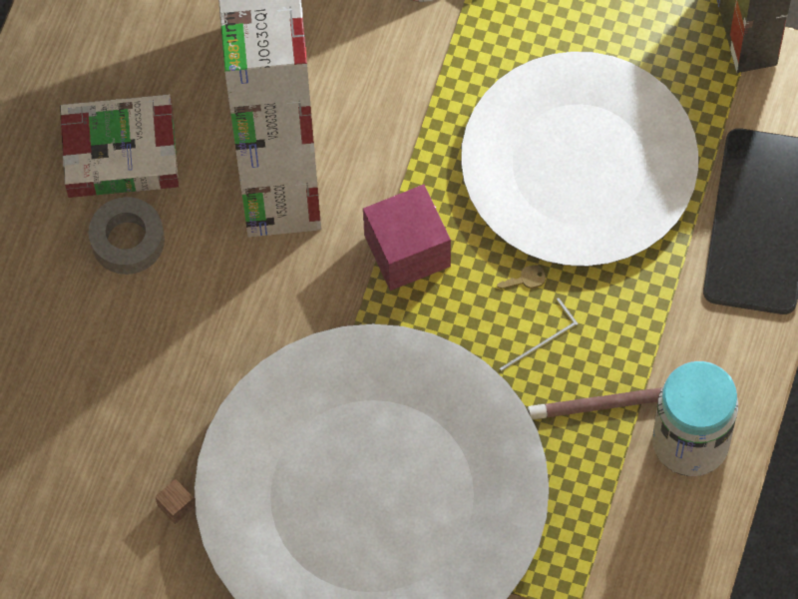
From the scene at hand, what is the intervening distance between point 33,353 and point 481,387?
0.353 metres

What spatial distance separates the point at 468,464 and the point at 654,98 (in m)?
0.345

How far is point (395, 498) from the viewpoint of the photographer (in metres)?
2.456

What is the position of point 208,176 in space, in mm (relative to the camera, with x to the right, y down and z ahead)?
(-153, -99, 2574)

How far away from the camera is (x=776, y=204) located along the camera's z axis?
254.8cm

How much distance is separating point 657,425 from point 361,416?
0.762 feet

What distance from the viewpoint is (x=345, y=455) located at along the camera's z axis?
247.0 cm

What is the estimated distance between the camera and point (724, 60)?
8.548 ft

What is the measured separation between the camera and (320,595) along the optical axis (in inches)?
95.37

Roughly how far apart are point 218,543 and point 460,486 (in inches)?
7.50

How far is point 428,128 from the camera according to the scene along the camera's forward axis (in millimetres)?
2585

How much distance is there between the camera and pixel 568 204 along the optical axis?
2.552 metres

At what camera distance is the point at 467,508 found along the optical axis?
8.045 ft

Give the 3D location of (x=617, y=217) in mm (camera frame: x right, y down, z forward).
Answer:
(174, -65, 2546)

